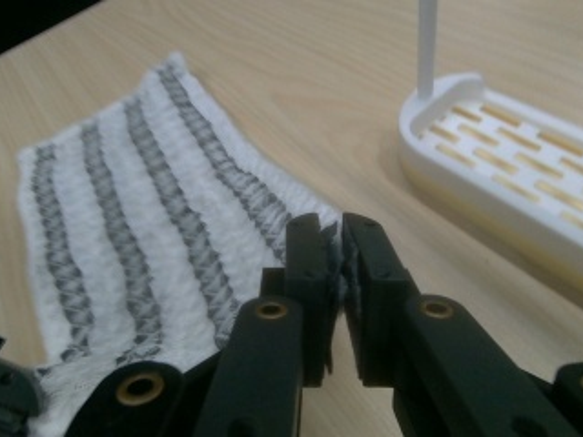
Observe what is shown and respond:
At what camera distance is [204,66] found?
0.31m

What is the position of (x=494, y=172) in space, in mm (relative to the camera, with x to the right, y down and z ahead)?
(96, -22, 186)

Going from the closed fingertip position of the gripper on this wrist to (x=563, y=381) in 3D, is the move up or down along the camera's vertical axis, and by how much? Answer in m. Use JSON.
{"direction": "down", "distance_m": 0.016}

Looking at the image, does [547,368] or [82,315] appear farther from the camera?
[82,315]

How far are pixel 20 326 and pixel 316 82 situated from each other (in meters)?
0.23

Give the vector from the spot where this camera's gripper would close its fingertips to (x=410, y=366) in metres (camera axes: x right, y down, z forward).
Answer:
(0.012, 0.019, -0.044)

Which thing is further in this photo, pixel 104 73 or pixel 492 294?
pixel 104 73

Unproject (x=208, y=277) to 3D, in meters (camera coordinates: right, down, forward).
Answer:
(-0.041, 0.029, 0.197)

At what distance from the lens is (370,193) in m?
0.21

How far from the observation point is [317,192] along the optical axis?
8.49 inches

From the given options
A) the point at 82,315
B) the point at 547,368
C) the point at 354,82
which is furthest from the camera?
the point at 354,82

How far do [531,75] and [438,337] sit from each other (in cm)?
23.4

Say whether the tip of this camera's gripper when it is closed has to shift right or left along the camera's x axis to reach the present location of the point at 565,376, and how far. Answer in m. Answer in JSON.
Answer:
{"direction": "right", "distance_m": 0.030}

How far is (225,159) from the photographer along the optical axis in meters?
0.24

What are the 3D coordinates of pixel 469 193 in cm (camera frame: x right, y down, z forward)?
(8.0, -1.1, 17.8)

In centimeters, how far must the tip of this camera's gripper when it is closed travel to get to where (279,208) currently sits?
10.2

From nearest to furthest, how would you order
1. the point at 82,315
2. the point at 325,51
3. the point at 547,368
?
the point at 547,368 < the point at 82,315 < the point at 325,51

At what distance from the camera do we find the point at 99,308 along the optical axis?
20.0cm

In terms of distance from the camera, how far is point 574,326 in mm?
153

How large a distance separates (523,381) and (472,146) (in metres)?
0.17

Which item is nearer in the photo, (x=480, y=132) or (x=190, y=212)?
(x=480, y=132)

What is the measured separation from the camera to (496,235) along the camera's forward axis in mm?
179

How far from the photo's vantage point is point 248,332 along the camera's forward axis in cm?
6.3

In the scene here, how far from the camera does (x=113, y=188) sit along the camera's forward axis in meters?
0.25

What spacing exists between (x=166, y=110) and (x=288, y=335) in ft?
0.83

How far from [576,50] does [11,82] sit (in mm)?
439

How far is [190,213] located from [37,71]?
25.2 cm
